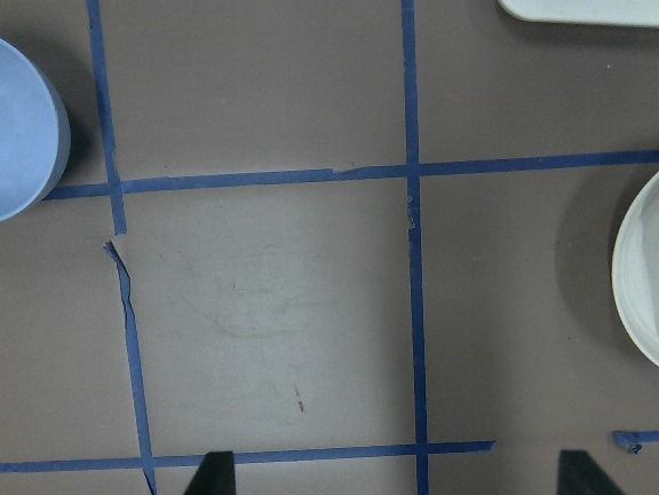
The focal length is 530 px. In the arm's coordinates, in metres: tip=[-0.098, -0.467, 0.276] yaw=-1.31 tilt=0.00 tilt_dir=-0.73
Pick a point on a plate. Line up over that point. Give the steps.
Plate: pixel (641, 277)
Where the gripper would land: (367, 304)
Error right in the picture ~ 0.222 m
Error up in the picture ~ 0.018 m
Picture right, in the arm's axes = (cos(yaw), sin(yaw)) = (cos(-1.31), sin(-1.31)) = (0.258, -0.966)
Picture up, in the arm's axes = (-sin(yaw), cos(yaw)) = (0.966, 0.258)
Move = error right * picture right + error up * picture up = 0.222 * (0.258, -0.966) + 0.018 * (0.966, 0.258) = (0.075, -0.210) m
New position = tip + move = (-0.098, -0.467) + (0.075, -0.210) = (-0.023, -0.677) m
Length of the move = sqrt(0.075**2 + (-0.210)**2) = 0.223 m
Lined up before the move (within 0.02 m)? 0.223 >= 0.02, so no
